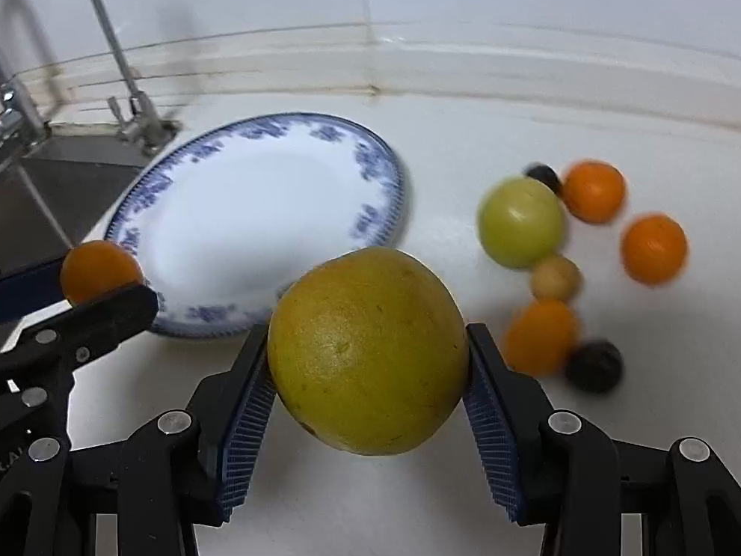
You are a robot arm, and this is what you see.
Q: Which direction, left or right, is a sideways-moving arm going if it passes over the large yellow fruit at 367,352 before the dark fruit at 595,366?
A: right
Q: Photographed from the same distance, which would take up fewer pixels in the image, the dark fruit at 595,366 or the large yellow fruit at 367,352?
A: the dark fruit
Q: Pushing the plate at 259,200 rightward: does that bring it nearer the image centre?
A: yes
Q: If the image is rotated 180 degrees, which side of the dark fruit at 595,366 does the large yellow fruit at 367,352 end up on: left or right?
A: right
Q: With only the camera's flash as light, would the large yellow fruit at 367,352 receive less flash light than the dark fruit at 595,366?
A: no
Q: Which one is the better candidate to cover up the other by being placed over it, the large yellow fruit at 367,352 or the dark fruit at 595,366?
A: the large yellow fruit
